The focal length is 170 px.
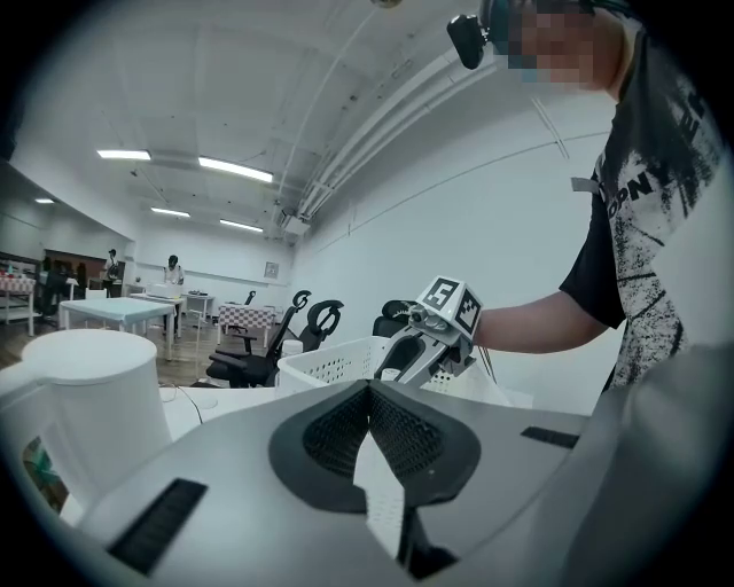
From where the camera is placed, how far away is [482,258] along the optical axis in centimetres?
97.5

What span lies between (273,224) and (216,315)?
347.4 centimetres

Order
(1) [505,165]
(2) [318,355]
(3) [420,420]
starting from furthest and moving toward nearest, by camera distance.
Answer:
1. (1) [505,165]
2. (2) [318,355]
3. (3) [420,420]

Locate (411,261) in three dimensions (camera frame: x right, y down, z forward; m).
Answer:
(0.393, -0.294, 1.482)

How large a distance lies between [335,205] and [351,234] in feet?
4.065

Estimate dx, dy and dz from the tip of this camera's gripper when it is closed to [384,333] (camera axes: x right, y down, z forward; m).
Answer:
(0.142, 0.256, 1.282)

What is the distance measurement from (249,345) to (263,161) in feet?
11.240

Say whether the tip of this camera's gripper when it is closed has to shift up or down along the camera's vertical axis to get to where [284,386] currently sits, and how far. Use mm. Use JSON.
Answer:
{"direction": "down", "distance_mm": 50}

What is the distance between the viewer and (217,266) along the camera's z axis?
440.1 centimetres

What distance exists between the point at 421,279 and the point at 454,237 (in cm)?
41.3

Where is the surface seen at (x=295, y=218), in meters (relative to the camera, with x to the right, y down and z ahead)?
(-1.622, -1.761, 3.608)

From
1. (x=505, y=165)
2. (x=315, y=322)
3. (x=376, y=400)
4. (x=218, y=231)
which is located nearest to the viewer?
(x=376, y=400)

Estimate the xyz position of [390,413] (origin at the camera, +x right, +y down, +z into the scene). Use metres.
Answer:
(0.013, 0.062, 0.080)

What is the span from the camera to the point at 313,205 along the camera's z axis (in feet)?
9.661

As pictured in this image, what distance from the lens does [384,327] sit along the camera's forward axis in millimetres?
1414

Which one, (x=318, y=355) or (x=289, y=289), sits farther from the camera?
(x=289, y=289)

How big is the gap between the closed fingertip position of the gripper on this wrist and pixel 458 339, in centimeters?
16.3

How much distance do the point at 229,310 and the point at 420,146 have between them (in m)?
3.879

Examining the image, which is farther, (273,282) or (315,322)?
(273,282)

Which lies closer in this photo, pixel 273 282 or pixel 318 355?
pixel 318 355

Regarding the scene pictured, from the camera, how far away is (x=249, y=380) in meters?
1.058

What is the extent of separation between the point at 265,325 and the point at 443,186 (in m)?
3.592

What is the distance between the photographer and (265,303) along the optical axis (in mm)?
5480

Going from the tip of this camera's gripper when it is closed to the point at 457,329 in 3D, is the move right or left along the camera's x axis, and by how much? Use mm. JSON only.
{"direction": "right", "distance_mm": 120}

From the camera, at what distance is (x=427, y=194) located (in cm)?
138.7

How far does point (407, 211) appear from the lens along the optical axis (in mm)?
1570

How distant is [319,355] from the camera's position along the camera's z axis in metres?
0.260
